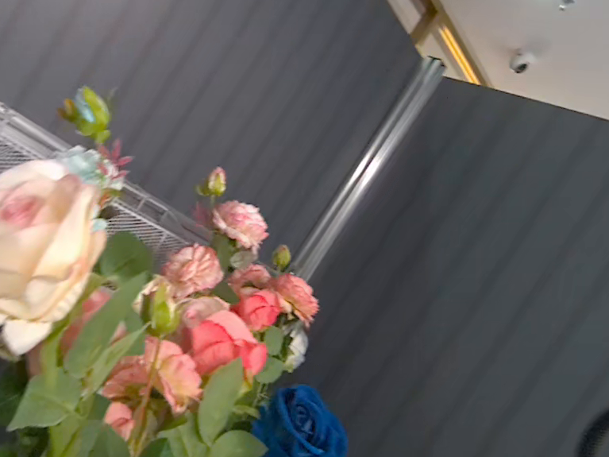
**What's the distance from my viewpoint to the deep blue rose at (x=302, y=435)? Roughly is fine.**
42 cm

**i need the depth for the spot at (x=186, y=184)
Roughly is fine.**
83 cm

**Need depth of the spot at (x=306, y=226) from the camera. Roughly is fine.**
109 cm

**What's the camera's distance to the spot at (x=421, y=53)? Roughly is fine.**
109 cm

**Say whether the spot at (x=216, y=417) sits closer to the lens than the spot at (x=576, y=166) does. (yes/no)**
yes

